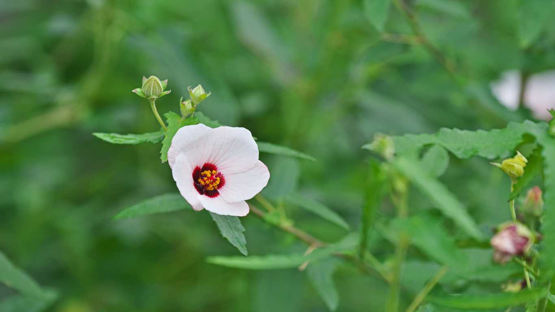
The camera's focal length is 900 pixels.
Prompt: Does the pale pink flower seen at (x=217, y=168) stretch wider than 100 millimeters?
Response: no

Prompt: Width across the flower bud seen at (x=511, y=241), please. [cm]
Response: I'd estimate 1.8 centimeters.

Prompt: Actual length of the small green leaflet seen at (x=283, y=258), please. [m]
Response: That's around 0.067 meters.

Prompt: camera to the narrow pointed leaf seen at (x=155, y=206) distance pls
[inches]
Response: 17.9 inches, roughly.

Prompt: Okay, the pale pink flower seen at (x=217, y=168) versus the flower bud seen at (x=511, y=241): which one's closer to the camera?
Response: It looks like the flower bud is nearer.

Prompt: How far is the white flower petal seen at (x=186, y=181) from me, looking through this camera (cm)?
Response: Estimated at 42.0 centimeters.

